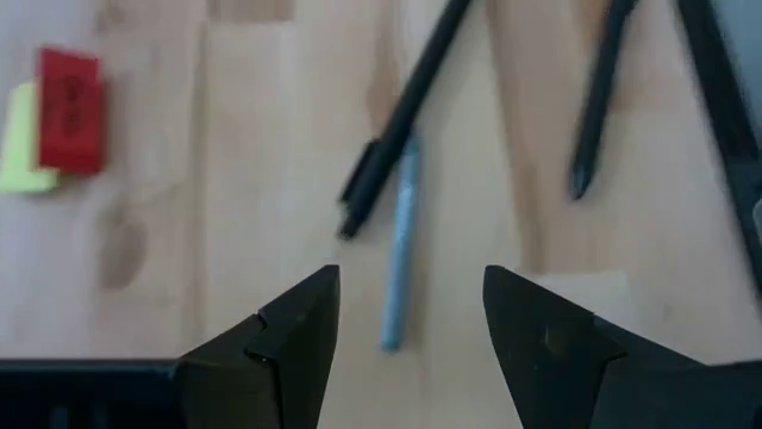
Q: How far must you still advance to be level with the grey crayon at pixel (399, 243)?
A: approx. 4.3 centimetres
